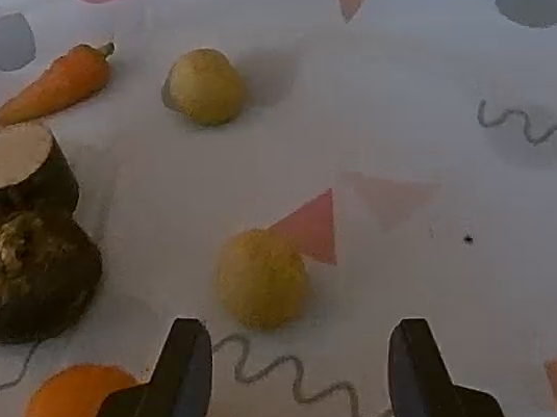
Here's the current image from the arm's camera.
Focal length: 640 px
Splitting the image with a vertical line between the orange near (60, 409) and the brown fruit near (257, 272), is the brown fruit near (257, 272) in the left or right part?

right

Filling the blank in 'the brown fruit near (257, 272) is to the ___ of the orange near (60, 409)', which word makes it false, right or left?

left

A curtain is raised over the photo from its bottom edge. Which of the brown fruit near (257, 272) or the orange near (60, 409) gets covered first?

the orange

